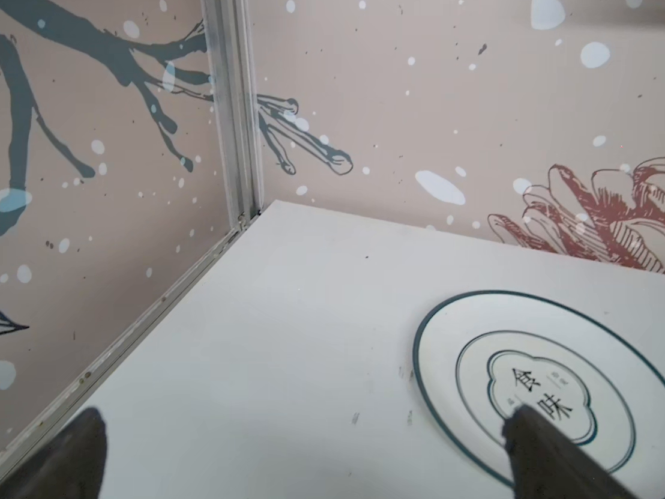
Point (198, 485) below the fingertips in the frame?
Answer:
yes
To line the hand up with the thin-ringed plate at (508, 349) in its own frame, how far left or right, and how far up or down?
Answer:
17.7 centimeters to the right / 17.6 centimeters down
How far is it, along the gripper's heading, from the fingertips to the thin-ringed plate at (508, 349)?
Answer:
about 18.9 centimeters
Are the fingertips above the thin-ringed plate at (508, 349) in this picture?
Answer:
no
